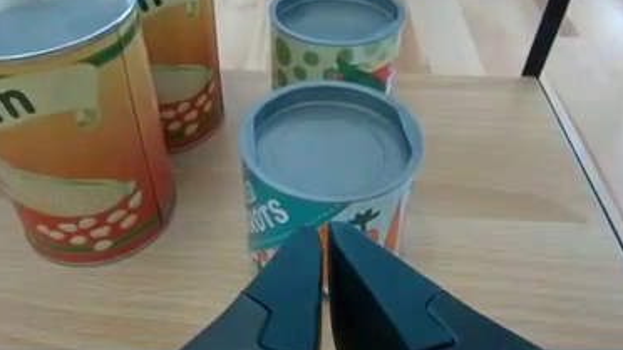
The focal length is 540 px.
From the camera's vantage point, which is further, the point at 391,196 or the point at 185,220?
the point at 185,220

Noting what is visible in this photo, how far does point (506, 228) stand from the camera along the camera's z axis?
23.9 cm

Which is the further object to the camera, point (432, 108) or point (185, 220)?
point (432, 108)

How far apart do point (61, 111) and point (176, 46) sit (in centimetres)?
8.0

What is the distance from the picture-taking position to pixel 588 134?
0.356 meters

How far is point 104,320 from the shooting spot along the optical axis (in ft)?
0.652

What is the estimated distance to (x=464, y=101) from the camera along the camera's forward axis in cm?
30.3

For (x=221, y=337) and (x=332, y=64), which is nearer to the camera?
(x=221, y=337)

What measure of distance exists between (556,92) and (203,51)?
0.865 ft

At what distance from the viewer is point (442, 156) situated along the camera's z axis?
27.1cm

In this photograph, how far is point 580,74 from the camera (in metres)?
0.405

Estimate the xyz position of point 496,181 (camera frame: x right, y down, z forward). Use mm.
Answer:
(85, 3, 260)

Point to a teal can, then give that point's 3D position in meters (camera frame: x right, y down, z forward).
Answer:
(330, 164), at (0.006, -0.004, 0.191)

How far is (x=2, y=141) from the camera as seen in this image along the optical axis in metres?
0.169

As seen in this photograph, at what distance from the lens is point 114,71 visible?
16.8 centimetres

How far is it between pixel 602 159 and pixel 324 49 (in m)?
0.203

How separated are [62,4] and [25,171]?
60 mm

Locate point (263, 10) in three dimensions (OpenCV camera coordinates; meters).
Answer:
(-0.042, -0.142, 0.463)
